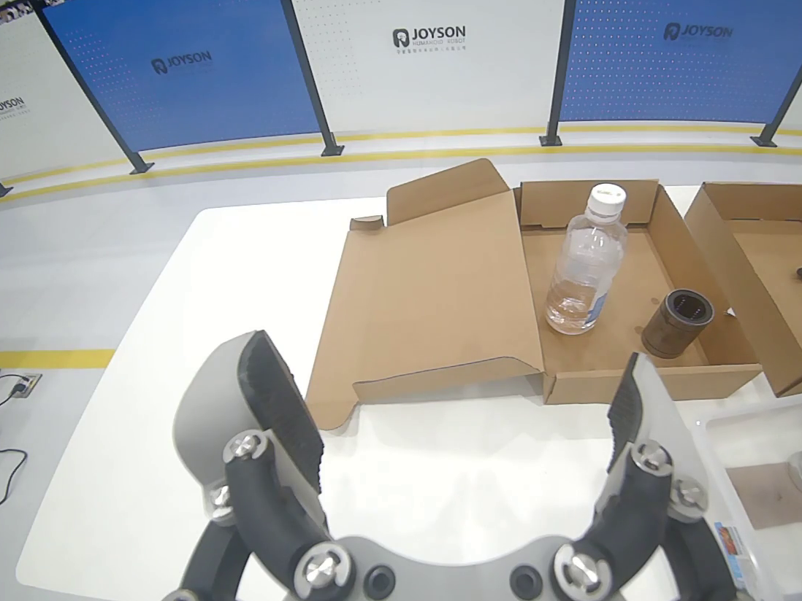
**Question:** Because of the dark cylindrical bearing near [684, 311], which side of the frame is the risky lane, right or left?
**Answer:** Right.

**Question:** If the wrist turned the camera toward the dark cylindrical bearing, would it be turning left or right?
**Answer:** Right.

